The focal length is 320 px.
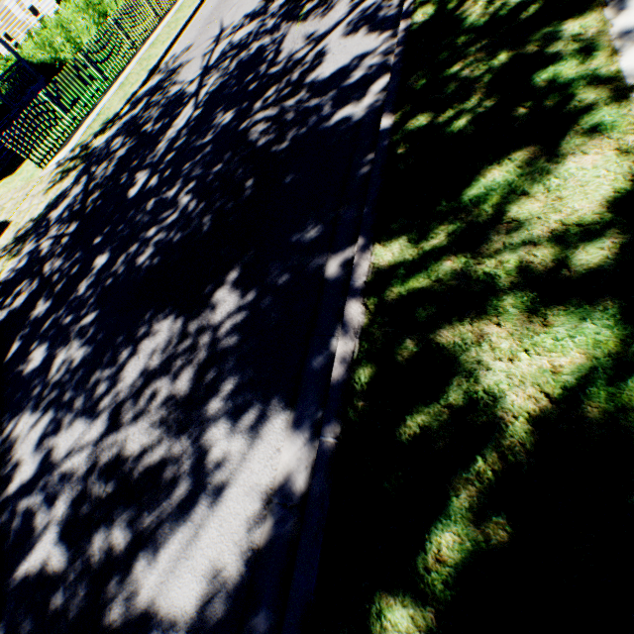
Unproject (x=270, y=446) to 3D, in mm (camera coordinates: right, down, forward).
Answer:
(-376, 1055, 2586)

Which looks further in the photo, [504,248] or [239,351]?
[239,351]

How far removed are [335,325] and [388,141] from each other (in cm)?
223

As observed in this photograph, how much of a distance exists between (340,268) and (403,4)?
16.9 feet

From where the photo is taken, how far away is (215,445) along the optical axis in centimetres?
282

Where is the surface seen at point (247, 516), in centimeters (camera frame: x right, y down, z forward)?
(-53, 152, 241)

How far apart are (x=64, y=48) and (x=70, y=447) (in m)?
27.7

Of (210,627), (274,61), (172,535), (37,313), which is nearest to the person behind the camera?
(210,627)

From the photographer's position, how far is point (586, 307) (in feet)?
6.43

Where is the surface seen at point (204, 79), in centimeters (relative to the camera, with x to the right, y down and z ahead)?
(-278, -586, 784)

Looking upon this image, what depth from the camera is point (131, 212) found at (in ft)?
19.8

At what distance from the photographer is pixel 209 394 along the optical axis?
123 inches

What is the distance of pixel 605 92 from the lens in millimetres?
2602

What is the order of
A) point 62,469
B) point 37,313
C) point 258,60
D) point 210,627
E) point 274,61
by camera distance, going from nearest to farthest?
point 210,627 < point 62,469 < point 37,313 < point 274,61 < point 258,60

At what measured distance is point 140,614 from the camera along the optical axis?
7.91 ft

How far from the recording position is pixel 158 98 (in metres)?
8.88

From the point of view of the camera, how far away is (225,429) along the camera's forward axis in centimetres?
285

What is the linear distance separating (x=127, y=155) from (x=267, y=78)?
4083 millimetres

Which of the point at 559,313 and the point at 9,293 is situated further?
the point at 9,293

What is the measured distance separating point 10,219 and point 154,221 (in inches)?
332

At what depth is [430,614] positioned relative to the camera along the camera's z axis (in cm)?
164

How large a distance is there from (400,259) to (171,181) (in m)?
5.04

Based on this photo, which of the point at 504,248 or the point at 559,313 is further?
the point at 504,248
